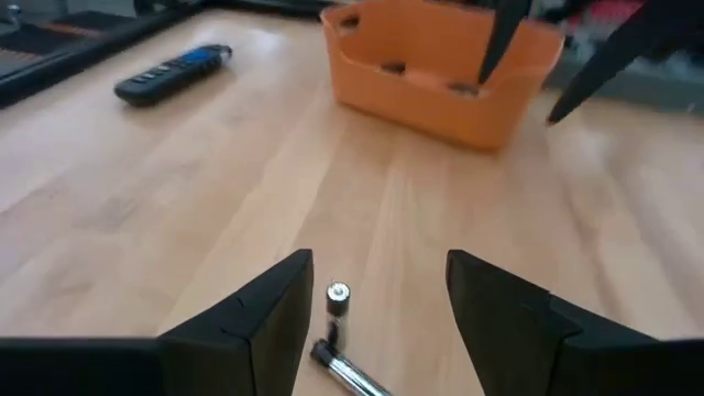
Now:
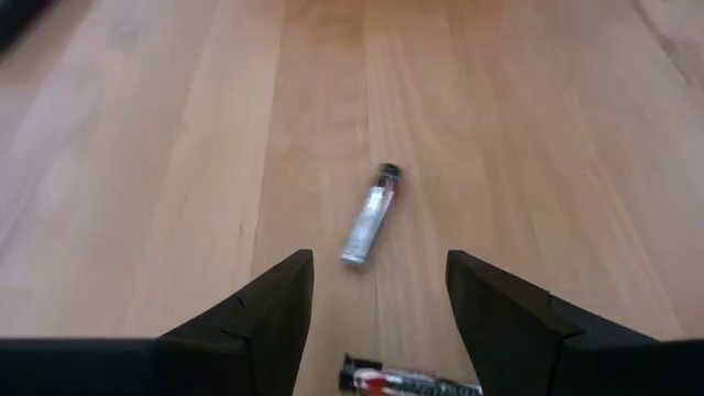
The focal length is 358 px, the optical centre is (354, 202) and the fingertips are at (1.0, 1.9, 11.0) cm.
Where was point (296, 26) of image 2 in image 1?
[345, 148]
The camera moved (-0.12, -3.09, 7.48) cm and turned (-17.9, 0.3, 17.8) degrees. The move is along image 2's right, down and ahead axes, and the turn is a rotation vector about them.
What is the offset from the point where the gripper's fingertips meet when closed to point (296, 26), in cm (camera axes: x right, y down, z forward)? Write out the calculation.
Same point in image 1: (345, 148)
Lens distortion: small, but the parallax is too slight for a reliable depth
Depth by eye ≈ 21.4 cm
Right of the camera = (x − centre x) × depth / focal length = (296 − 354) × 21.4 / 358 = -3.5 cm
Down from the camera = (y − centre y) × depth / focal length = (26 − 202) × 21.4 / 358 = -10.5 cm
Offset = (right, down, depth) − fingertips = (-3.5, -10.5, 21.4) − (1.0, 1.9, 11.0) = (-4.5, -12.4, 10.4) cm
If I closed now, would that point be between the fingertips? no
